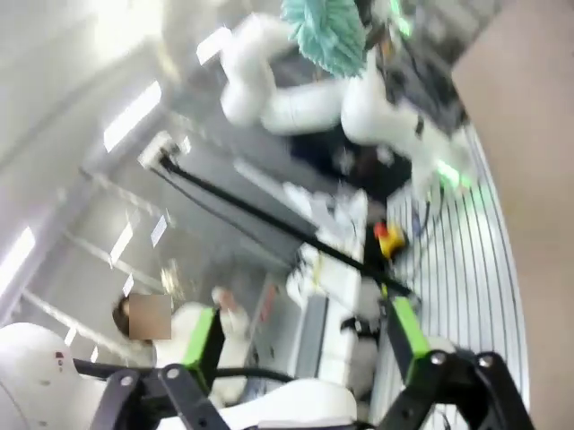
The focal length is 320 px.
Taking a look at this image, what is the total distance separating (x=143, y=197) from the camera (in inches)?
110.85

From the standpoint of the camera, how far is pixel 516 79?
20.85 inches

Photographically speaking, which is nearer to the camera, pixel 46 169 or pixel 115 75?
pixel 46 169

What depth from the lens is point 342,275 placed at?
3.261 feet

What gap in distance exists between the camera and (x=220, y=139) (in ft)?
12.082

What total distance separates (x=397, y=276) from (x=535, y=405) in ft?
2.169

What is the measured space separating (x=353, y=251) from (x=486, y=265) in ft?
1.532

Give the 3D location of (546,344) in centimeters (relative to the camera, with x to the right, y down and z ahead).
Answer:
(32.4, 15.3, 28.8)

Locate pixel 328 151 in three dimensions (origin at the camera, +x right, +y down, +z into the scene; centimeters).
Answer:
(37.7, -64.0, 287.6)

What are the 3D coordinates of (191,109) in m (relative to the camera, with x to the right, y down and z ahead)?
(-1.175, -1.379, 3.679)

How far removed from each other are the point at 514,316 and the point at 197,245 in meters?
2.689

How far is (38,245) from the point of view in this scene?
2.072 meters

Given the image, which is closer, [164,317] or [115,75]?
[164,317]

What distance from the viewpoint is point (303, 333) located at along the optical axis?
1034mm

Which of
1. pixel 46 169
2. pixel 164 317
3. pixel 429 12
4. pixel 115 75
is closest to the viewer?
pixel 164 317

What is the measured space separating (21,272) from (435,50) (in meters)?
3.759

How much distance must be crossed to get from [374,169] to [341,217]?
4.120 feet

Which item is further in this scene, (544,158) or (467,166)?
(467,166)

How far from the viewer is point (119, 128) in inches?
112.87

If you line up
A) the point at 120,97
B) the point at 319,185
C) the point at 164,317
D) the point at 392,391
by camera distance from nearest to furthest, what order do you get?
the point at 392,391 < the point at 164,317 < the point at 120,97 < the point at 319,185

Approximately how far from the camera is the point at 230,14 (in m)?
3.646

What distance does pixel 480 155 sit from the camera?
0.773 m

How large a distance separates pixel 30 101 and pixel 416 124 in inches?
81.19
